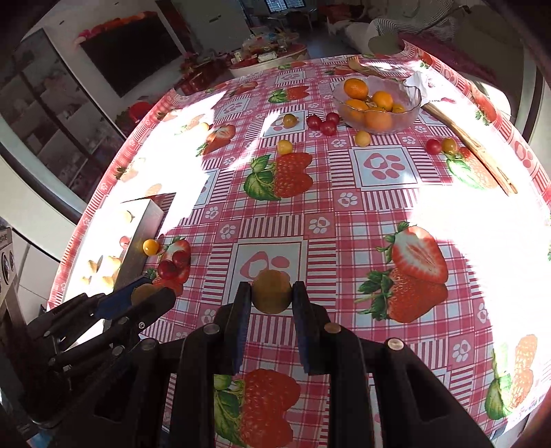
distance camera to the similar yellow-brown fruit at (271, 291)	113mm
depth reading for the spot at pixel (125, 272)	213mm
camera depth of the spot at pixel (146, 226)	248mm
